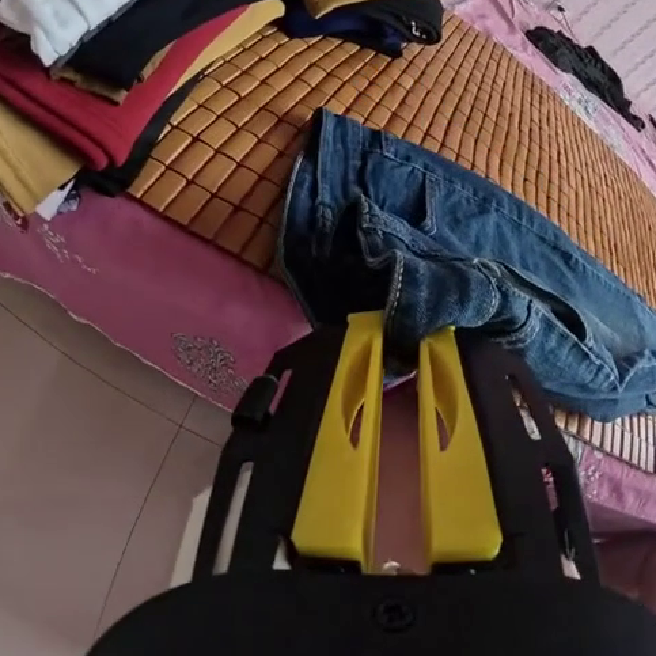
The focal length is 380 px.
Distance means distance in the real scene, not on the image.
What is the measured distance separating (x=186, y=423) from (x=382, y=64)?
2.337ft

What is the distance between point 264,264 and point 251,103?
191 mm

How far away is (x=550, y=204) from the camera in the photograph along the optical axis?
0.505m

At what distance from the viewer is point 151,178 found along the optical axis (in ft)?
0.976

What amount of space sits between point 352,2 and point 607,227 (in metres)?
0.588

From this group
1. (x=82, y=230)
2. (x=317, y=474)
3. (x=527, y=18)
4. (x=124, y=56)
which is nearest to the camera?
(x=317, y=474)

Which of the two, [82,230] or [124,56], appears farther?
[82,230]

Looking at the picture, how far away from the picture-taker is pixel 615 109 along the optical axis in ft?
3.220

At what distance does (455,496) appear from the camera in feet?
0.219

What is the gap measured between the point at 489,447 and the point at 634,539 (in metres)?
0.760

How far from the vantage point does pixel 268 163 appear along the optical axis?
13.42 inches

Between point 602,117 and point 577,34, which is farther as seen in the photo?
point 577,34

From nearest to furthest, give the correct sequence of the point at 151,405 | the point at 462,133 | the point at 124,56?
the point at 124,56 < the point at 462,133 < the point at 151,405

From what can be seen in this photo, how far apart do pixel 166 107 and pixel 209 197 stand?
0.090 m

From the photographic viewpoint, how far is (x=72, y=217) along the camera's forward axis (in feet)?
0.962

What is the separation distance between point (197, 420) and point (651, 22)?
241.6cm

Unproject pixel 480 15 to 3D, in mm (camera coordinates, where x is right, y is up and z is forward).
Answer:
(362, 842, 758)

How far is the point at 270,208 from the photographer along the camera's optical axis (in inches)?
12.84

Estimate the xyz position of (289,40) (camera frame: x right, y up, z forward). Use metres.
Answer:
(-0.068, 0.373, 0.422)

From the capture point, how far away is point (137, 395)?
71.5cm

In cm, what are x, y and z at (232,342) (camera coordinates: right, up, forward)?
(-8.7, -1.4, 34.7)

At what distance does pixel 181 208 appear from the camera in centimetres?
30.0
